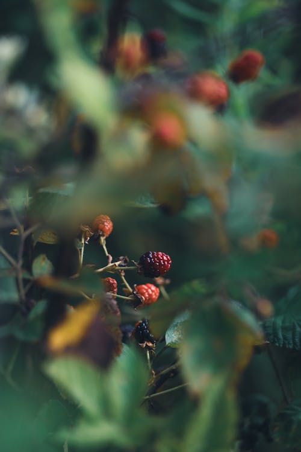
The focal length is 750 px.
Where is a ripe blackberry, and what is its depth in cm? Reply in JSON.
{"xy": [154, 264], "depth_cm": 39.4}
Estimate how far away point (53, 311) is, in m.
0.32
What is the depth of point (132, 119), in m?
0.30
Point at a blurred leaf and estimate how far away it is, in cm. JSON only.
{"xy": [216, 343], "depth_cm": 29.4}
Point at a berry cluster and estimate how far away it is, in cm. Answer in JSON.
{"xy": [120, 267], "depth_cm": 38.9}
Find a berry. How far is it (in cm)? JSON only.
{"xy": [207, 89], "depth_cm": 34.4}
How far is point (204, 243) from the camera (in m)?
0.31
